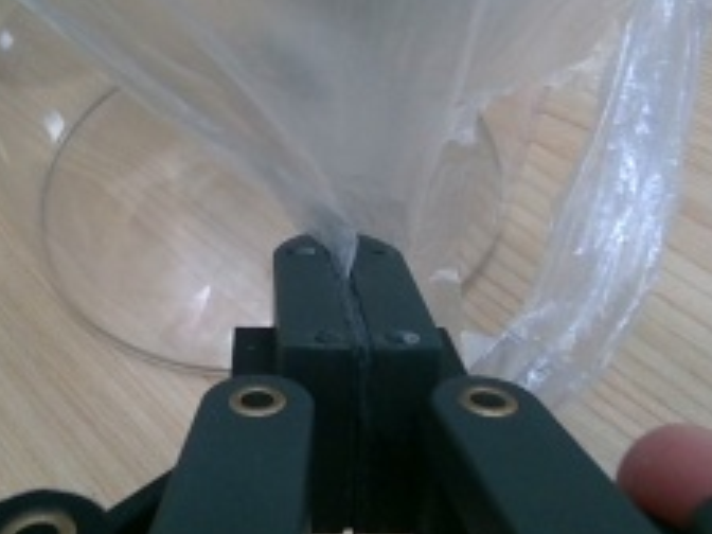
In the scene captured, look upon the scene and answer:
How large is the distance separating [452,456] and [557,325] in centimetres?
11.3

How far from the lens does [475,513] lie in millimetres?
62

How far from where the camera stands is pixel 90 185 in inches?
8.14

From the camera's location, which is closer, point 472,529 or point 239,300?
point 472,529

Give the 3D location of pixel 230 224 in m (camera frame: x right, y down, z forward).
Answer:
(-0.036, -0.012, 0.196)

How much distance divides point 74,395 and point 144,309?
0.029 m

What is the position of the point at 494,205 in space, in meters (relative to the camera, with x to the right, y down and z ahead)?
(0.039, -0.018, 0.203)

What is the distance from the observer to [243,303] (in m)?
0.181

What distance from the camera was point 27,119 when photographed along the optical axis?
0.222 meters

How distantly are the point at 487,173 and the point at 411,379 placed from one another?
13.8 cm

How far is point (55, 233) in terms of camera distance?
0.196 meters

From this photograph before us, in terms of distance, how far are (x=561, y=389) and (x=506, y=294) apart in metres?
0.030

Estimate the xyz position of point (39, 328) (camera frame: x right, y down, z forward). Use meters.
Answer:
(-0.085, 0.017, 0.177)

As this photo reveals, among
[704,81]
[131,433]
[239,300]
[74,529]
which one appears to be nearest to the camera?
[74,529]

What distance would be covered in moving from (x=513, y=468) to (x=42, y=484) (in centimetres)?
12.7

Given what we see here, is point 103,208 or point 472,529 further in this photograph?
point 103,208

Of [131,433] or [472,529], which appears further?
[131,433]

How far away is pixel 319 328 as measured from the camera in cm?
8.4

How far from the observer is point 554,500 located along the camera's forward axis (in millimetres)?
59

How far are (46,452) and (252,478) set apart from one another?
11.8 cm

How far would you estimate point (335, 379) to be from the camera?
8.0cm

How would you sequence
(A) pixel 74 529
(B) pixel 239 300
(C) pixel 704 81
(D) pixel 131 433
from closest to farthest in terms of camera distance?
(A) pixel 74 529
(D) pixel 131 433
(B) pixel 239 300
(C) pixel 704 81

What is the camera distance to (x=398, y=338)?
82 millimetres
